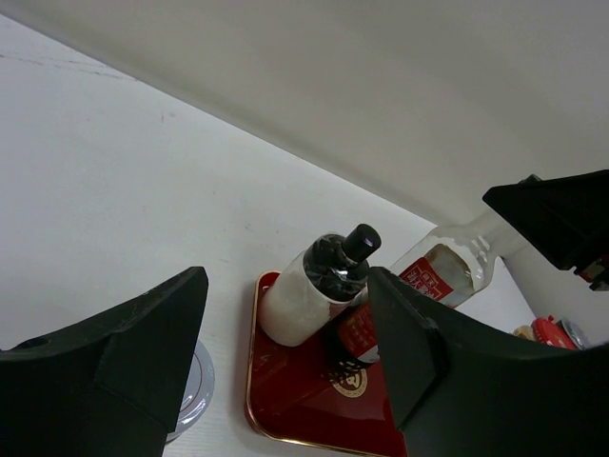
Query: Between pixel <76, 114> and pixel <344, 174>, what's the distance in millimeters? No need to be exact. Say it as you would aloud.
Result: four hundred fifty-seven millimetres
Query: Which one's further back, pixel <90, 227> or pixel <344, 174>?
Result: pixel <344, 174>
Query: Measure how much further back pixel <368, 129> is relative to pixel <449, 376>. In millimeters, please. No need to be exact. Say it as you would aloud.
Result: five hundred seventy-nine millimetres
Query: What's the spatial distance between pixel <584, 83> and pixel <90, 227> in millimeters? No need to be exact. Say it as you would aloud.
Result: seven hundred fifty-three millimetres
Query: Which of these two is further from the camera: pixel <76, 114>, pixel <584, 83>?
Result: pixel <584, 83>
